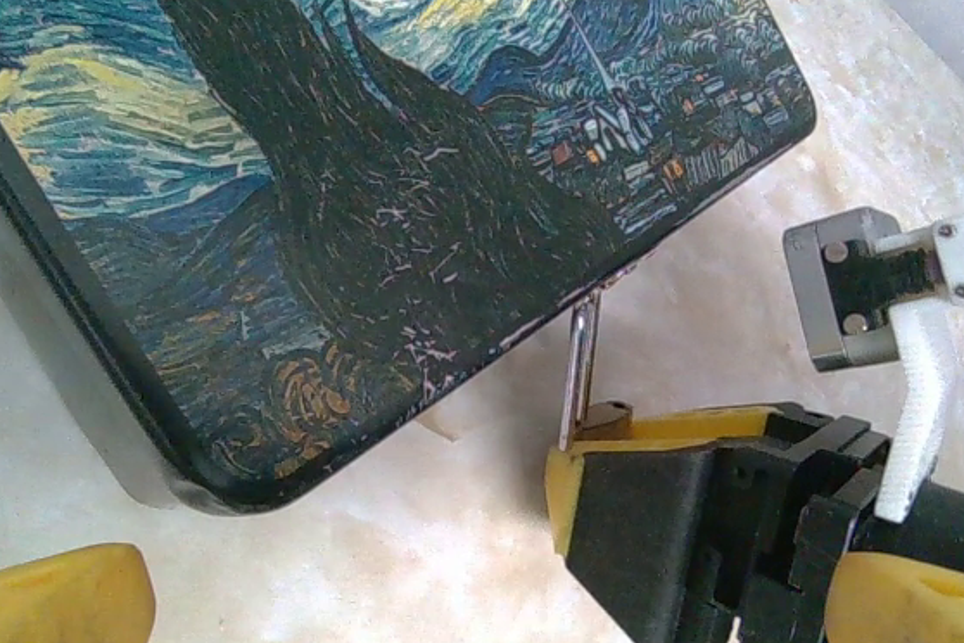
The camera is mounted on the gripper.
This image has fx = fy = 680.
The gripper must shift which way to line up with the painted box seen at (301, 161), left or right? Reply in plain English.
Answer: Horizontally, the painted box seen at (301, 161) is offset from the gripper to the left.
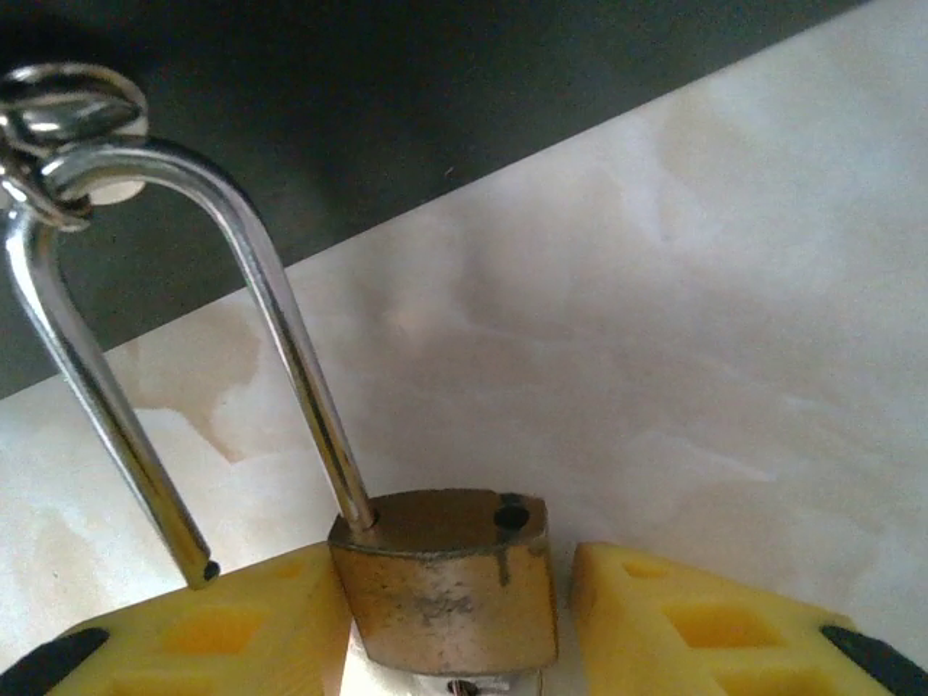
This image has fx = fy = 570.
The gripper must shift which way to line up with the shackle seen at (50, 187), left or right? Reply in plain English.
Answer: Horizontally, the shackle seen at (50, 187) is offset from the gripper to the left.
